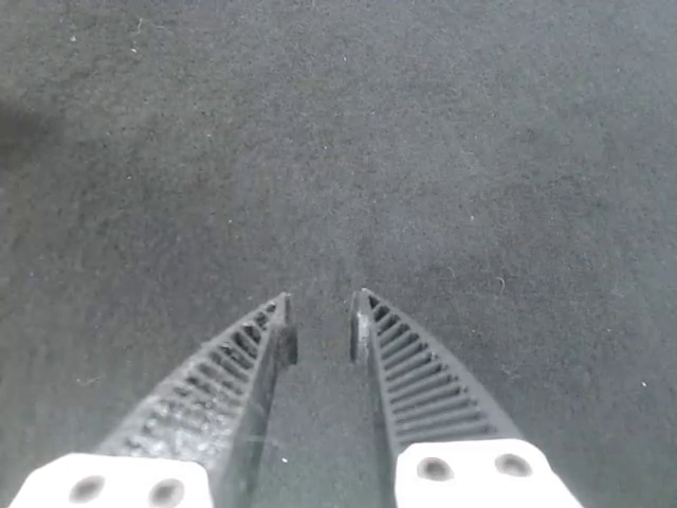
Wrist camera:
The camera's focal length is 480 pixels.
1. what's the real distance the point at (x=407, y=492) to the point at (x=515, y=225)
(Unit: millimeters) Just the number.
130
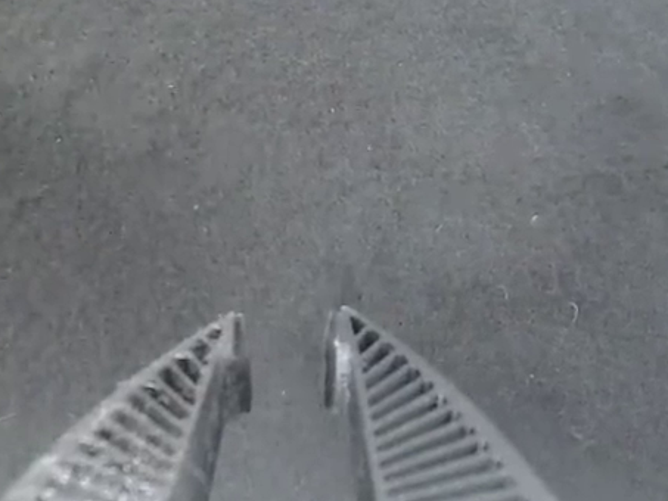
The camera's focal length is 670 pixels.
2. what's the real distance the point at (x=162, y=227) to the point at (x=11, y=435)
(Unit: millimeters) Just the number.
64
